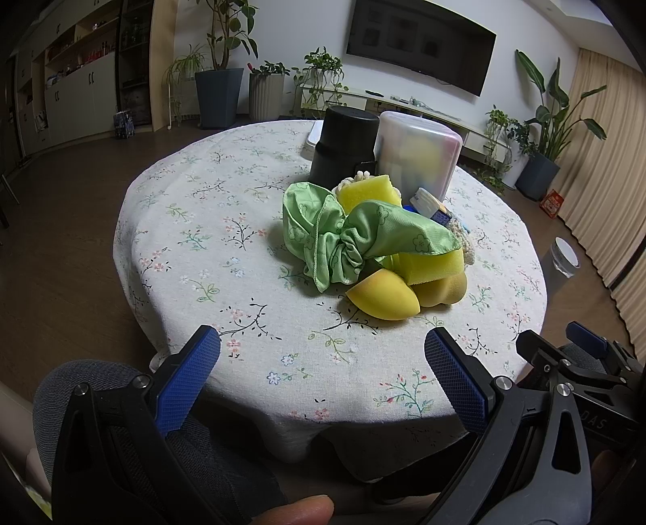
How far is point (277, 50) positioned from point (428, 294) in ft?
7.085

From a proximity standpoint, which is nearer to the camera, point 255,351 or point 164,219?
point 255,351

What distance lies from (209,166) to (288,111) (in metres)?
1.855

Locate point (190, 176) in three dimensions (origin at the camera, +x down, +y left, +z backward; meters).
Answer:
(-0.119, 0.191, -0.315)

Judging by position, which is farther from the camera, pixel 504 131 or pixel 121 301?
pixel 504 131

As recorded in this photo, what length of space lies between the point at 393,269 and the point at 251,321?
4.52 inches

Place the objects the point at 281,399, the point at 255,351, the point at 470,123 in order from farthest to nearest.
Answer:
the point at 470,123
the point at 255,351
the point at 281,399

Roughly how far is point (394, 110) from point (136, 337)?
2396 mm

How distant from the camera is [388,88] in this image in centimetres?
176.0

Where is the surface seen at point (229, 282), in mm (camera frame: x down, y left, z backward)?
(21, 77, -200)

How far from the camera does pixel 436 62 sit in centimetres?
149.8

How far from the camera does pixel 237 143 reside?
41.6 centimetres

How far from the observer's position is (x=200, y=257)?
0.215 metres

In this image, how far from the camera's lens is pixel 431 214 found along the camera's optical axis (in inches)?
10.10

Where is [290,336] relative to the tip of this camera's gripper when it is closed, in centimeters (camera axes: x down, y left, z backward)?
(2.2, 2.2, -4.4)

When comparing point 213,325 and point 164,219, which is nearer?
point 213,325

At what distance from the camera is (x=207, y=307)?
7.07 inches

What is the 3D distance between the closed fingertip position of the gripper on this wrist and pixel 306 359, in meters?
0.048

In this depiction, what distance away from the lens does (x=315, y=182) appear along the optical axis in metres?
0.314

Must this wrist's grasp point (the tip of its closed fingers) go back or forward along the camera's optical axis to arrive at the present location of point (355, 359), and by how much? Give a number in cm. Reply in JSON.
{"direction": "forward", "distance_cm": 3.7}

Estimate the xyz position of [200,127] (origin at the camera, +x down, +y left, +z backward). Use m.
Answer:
(-1.165, 1.074, -1.801)

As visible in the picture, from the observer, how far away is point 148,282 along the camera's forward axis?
0.185 m

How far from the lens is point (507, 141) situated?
1.724 m

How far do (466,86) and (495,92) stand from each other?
0.361m

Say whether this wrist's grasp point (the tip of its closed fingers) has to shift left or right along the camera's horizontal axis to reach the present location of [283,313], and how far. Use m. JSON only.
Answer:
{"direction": "left", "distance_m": 0.029}

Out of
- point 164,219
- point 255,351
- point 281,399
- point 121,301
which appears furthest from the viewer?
point 121,301
